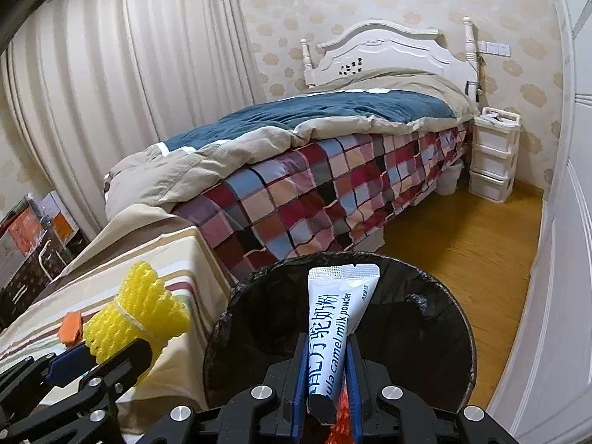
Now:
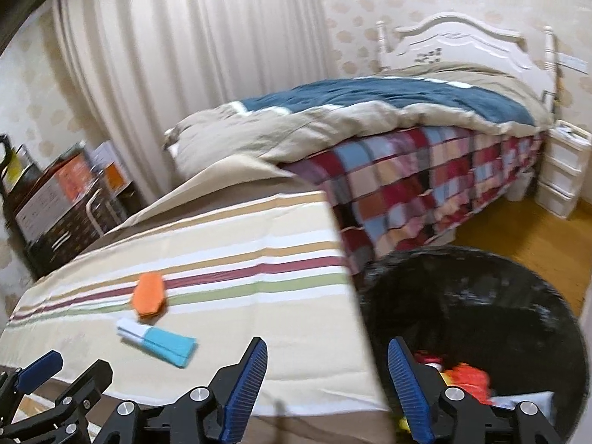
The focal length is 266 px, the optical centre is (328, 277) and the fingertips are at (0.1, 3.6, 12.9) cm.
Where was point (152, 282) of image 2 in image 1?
[73, 319]
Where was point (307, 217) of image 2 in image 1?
[175, 251]
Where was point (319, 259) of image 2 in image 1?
[173, 285]
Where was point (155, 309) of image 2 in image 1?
[73, 339]
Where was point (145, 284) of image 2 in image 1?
[68, 320]
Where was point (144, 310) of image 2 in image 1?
[67, 340]
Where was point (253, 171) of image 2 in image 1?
[146, 217]
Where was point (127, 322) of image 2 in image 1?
[59, 351]
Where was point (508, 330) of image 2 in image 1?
[388, 323]
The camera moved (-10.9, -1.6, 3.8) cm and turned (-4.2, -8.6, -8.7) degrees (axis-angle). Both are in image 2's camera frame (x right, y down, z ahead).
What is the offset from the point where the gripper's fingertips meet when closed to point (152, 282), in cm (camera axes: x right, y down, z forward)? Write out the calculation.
Match in image 1: (73, 319)
Lens distortion: noticeable, but triangulation still works here
Without the rotation = (73, 319) rotated by (4.2, 8.6, 8.7) degrees = (140, 264)
Shift in y = 264 − 282 = -18 px
Pixels from centre = 264 − 277 = -13 px
Depth = (focal length × move down − pixels from centre × move ahead) ÷ shift = (266 × (-1.6) − (-13) × 3.8) ÷ (-18) = (-425.6 − (-49.4)) ÷ (-18) = -376.2 ÷ (-18) = 20.9 cm
Right of the camera ≈ -16.5 cm
Down from the camera ≈ 0.5 cm
From the fingertips = (right, down, depth) − fingertips = (-16.5, 0.5, 20.9) − (0.1, 3.6, 12.9) = (-16.6, -3.1, 8.0) cm
Is that point where the fingertips would close? no
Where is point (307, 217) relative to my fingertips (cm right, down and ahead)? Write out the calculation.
Match in image 1: (175, 251)
Lens distortion: too large to triangulate
Depth ≈ 26.2 cm
Right of the camera ≈ -2.2 cm
Down from the camera ≈ -6.0 cm
From the fingertips = (right, down, depth) − fingertips = (-2.2, -6.0, 26.2) − (0.1, 3.6, 12.9) = (-2.3, -9.6, 13.3) cm
Is that point where the fingertips would close? no
